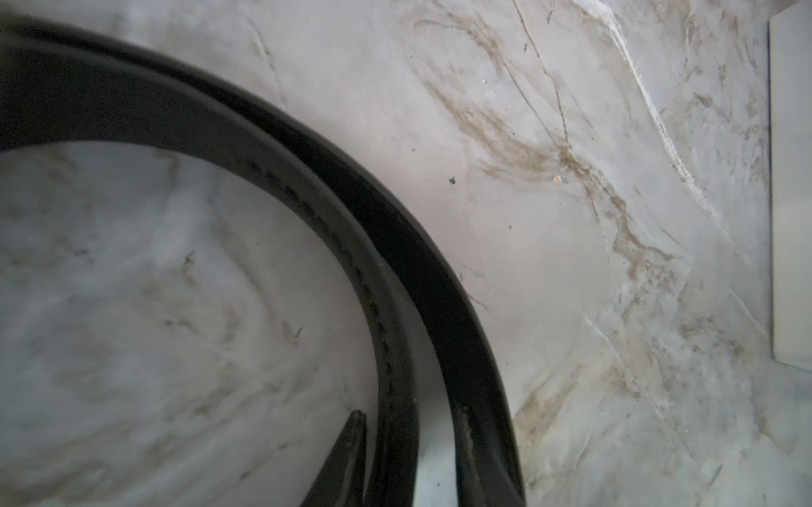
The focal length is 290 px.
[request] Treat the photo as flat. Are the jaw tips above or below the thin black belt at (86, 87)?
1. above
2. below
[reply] 2
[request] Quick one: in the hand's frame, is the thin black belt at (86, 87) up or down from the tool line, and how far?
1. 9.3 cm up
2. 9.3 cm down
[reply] 1
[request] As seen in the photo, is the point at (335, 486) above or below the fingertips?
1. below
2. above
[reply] 1
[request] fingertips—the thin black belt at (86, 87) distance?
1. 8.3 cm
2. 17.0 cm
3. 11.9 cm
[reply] 3
